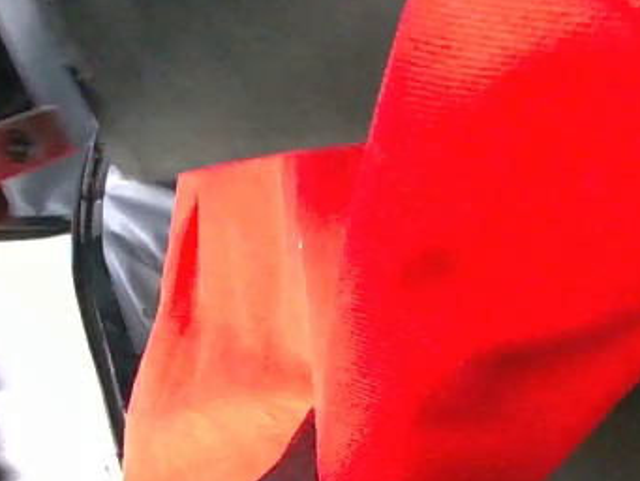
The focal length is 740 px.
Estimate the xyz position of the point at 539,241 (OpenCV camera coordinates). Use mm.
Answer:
(24, 0, 78)

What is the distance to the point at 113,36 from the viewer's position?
9.8cm

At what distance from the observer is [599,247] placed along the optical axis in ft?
0.256

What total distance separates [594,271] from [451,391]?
22 millimetres

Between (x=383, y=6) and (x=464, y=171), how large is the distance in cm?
1.9

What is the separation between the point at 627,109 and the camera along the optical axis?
7.3 centimetres

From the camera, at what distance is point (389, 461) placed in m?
0.086

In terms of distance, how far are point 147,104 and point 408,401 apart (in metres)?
0.053

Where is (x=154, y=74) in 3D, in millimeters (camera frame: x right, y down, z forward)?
(-21, -21, 98)

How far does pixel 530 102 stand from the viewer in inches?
2.89

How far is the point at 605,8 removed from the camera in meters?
0.069

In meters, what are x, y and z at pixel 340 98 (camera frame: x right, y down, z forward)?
(0.002, -0.016, 0.085)

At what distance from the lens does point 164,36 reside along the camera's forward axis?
0.093 metres

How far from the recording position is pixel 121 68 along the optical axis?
10.1 cm

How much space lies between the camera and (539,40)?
0.071 metres

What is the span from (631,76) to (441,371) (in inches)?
1.50

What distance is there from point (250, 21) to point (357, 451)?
2.03 inches
